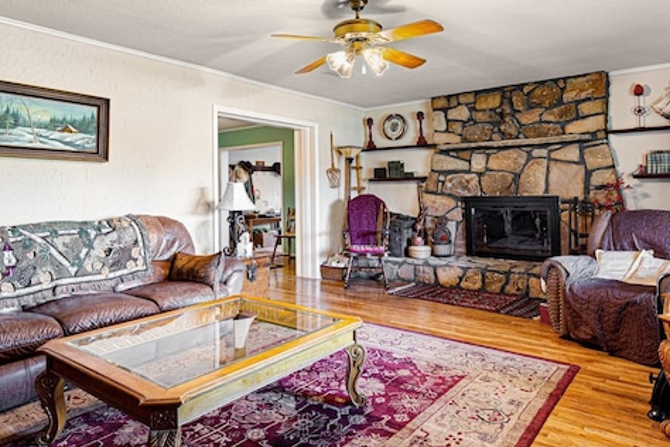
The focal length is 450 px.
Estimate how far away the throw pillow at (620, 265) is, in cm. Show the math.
Edges: (595, 256), (639, 256)
Physical size ≈ 36.8 cm
Size in the image = 639 - 595 = 44 px
Distance = focal length × physical size / size in the image = 450 × 36.8 / 44 = 376.4 cm
